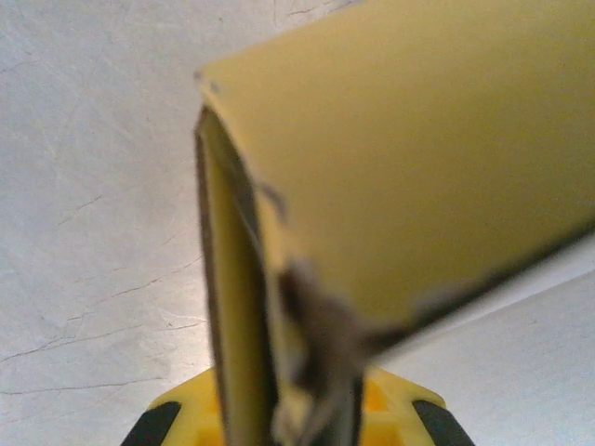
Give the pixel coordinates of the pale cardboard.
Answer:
[409, 167]

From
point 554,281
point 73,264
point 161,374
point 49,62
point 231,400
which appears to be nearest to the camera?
point 231,400

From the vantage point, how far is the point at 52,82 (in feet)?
0.334

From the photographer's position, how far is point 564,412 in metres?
0.217

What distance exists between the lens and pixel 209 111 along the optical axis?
113 mm

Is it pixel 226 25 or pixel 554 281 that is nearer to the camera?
pixel 226 25

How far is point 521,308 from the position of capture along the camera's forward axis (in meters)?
0.176

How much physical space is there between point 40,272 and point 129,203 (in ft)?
0.127

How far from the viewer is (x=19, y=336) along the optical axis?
5.02 inches

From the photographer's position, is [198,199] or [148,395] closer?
[198,199]

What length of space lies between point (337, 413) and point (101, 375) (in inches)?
4.59

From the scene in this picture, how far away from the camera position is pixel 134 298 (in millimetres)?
131

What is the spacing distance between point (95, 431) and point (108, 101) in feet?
0.434

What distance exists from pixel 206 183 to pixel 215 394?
0.233ft

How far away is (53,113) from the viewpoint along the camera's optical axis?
0.105 metres

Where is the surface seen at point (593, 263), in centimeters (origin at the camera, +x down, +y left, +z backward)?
(1.9, -14.6, -17.4)

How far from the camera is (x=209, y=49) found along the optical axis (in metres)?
0.107

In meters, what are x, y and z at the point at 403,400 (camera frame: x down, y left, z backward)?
(0.031, -0.019, -0.063)
